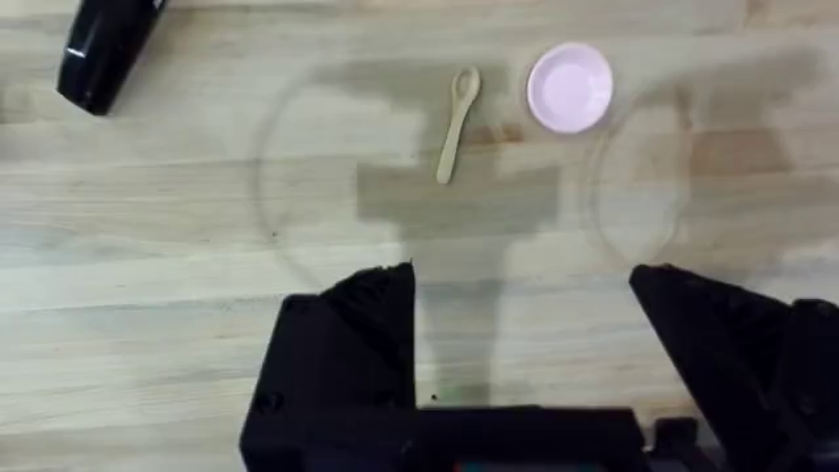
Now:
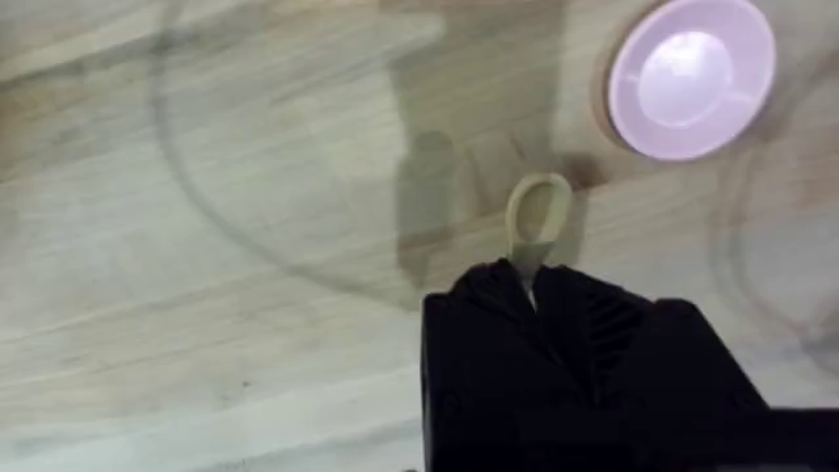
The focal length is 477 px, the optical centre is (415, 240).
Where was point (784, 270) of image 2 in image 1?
[622, 222]
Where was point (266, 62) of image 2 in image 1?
[349, 29]
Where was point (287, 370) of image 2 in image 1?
[305, 228]
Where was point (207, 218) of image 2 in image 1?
[288, 111]
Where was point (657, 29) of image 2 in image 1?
[556, 57]
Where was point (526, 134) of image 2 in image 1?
[481, 102]
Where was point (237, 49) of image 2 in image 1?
[336, 19]
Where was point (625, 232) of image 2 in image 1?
[531, 175]
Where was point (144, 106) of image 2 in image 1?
[275, 38]
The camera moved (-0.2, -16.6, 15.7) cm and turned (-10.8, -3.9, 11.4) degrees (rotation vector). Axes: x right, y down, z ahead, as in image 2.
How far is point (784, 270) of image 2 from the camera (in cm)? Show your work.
Match in image 1: (622, 222)
Lens distortion: small
Without the rotation = (622, 222) rotated by (10.8, 3.9, -11.4) degrees = (652, 81)
Parallax in y = 81 - 270 = -189 px
Pixels from centre = 81 - 240 = -159 px
Depth = (focal length × move down - pixels from centre × move ahead) / parallax = (477 × (-16.6) - (-159) × 15.7) / (-189) = (-7918.2 - (-2496.3)) / (-189) = -5421.9 / (-189) = 28.7 cm
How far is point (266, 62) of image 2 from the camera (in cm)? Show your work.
Match in image 1: (349, 29)
Lens distortion: small
Without the rotation = (349, 29) rotated by (10.8, 3.9, -11.4) degrees = (323, -70)
Parallax in y = -70 - 62 = -132 px
Pixels from centre = -70 - 240 = -310 px
Depth = (focal length × move down - pixels from centre × move ahead) / parallax = (477 × (-16.6) - (-310) × 15.7) / (-132) = (-7918.2 - (-4867)) / (-132) = -3051.2 / (-132) = 23.1 cm
